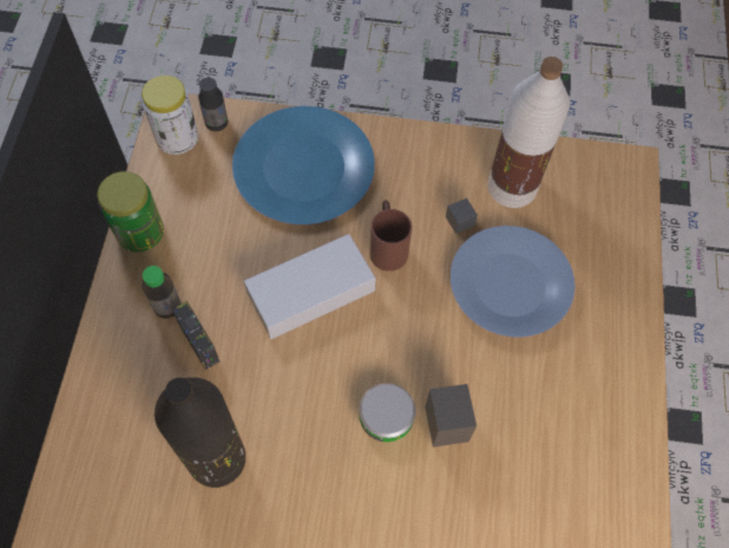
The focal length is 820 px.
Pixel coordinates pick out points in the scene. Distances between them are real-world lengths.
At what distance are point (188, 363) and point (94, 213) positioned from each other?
0.51m

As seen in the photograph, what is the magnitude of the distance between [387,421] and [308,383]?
5.70 inches

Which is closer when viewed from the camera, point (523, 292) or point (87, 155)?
point (523, 292)

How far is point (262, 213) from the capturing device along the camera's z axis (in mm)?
1392

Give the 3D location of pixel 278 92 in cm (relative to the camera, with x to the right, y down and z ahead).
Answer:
(-27.3, -57.6, 261.4)

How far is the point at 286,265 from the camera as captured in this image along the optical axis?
131.1cm

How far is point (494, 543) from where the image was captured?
116.4 cm

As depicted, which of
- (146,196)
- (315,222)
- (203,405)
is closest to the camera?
(203,405)

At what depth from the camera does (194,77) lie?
8.647ft

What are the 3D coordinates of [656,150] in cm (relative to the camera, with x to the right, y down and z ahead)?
(52.8, -22.3, 148.7)

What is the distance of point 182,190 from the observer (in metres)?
1.43

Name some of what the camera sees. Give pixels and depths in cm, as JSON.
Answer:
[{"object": "block", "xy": [461, 215], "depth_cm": 137.2}, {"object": "can", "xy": [387, 412], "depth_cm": 121.4}, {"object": "bottle", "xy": [529, 136], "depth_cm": 124.9}]

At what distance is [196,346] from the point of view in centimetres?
122.3

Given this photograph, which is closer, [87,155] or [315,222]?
[315,222]

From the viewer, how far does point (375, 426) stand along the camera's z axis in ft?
3.95

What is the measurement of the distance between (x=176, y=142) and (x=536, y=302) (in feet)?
2.21

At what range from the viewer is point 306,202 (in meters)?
1.42

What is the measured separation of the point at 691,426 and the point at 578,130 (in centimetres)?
97.2
